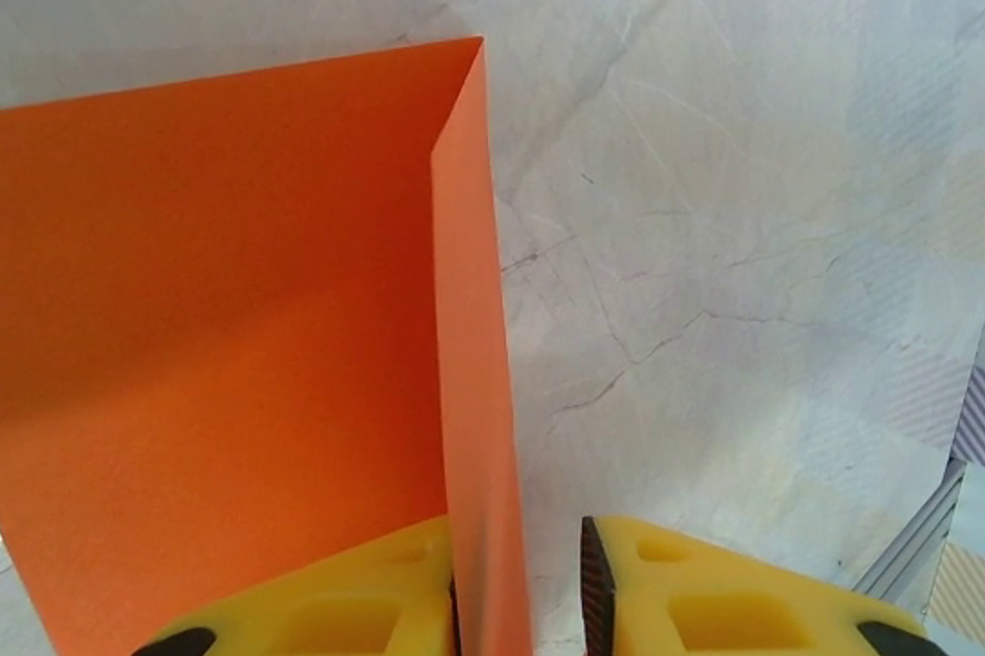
### Does aligning the hand with the orange paper sheet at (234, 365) involve moving right?
No.

### How far forward is the orange paper sheet, measured from the fingertips along where the gripper points?
Roughly 2.9 centimetres.

### in gripper frame, up/down to the orange paper sheet?
Up: 1.0 centimetres.

